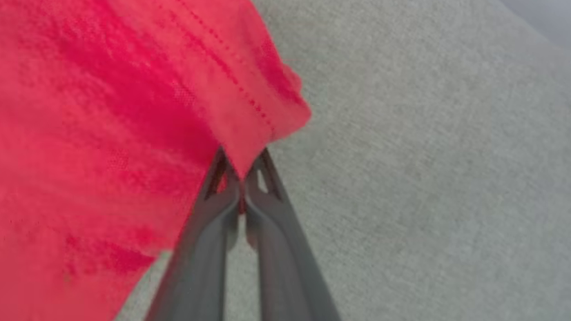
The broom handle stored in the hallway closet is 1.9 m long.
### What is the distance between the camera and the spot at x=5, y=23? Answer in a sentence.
The spot at x=5, y=23 sits about 11.9 centimeters away.

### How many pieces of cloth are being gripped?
One

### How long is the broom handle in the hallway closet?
The broom handle is 1.9 m long.

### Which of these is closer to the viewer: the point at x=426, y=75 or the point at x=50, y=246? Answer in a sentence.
The point at x=50, y=246 is nearer.

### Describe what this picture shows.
A dark gripper is pinching the edge of a red, stitched piece of fabric above a plain grey surface.

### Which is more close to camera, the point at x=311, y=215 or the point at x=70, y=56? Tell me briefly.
Going with the point at x=70, y=56.

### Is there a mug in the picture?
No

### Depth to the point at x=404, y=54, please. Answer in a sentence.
Its depth is about 17.7 centimeters.

